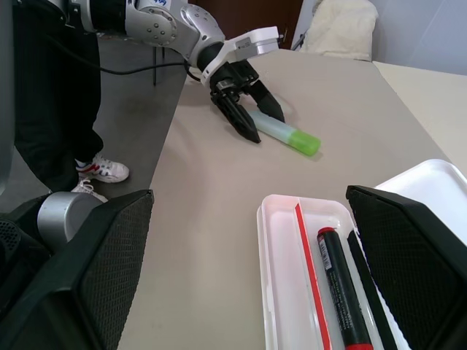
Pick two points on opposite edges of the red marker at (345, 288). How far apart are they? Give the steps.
Physical span ≈ 1.8 cm
Edges: (331, 293), (354, 286)
Span in the image = √((354 − 331)² + (293 − 286)²) = 24 px
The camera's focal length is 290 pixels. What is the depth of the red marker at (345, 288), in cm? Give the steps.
Depth = focal length × physical span ÷ span in the image = 290 × 1.8 ÷ 24 = 21.8 cm
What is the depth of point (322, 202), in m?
0.28
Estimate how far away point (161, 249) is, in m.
0.24
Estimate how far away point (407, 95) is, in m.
0.54
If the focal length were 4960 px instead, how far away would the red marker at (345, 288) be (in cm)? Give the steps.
Depth = focal length × physical span ÷ span in the image = 4960 × 1.8 ÷ 24 = 372.0 cm
